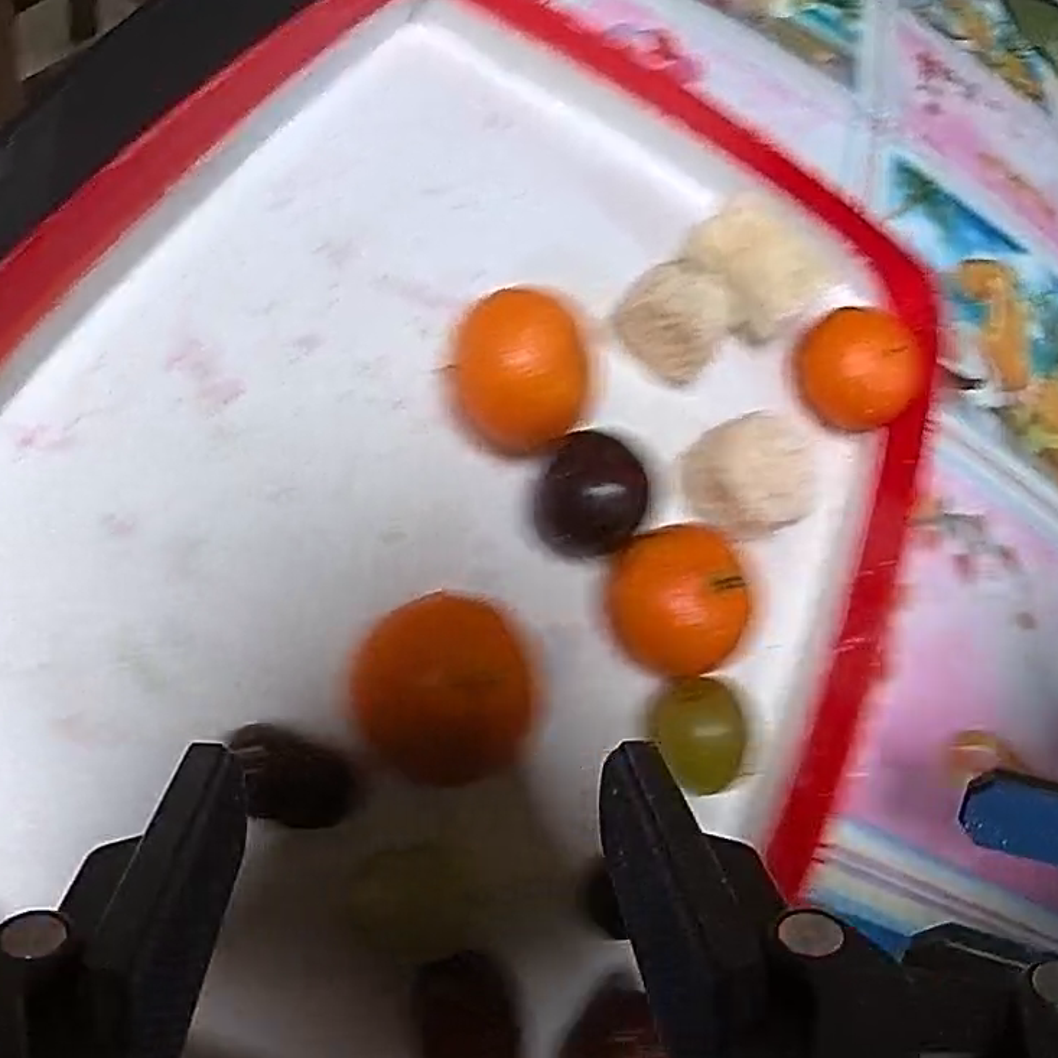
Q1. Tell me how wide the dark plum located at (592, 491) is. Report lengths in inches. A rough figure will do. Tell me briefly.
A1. Just about 1 inch.

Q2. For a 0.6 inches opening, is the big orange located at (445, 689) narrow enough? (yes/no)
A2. no

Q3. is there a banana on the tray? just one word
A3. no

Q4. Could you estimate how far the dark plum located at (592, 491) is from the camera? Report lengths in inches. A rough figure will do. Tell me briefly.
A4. Around 7 inches.

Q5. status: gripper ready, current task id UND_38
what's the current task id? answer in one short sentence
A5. the current task id is UND_38.

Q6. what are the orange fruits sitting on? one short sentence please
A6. they're sitting on a white tray with a red rim.

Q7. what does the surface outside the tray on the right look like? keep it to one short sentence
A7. it has a colourful printed pattern with pink, blue and white areas.

